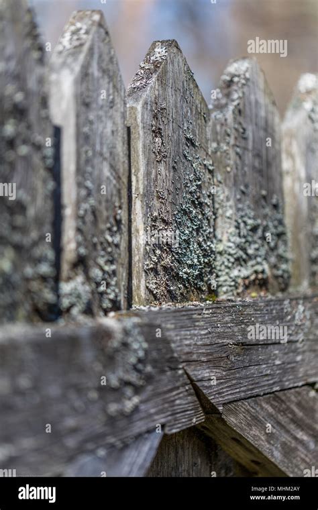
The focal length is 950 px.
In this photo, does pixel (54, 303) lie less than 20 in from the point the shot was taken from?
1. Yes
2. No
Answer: 2
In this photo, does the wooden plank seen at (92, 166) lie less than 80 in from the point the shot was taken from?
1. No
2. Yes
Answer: 2
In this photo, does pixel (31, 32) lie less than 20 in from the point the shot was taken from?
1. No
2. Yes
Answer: 1
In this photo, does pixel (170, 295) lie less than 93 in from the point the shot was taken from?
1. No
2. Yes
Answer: 2
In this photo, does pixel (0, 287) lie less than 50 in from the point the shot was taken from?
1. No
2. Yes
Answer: 2
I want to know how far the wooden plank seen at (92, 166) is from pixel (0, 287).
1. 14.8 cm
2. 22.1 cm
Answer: 1
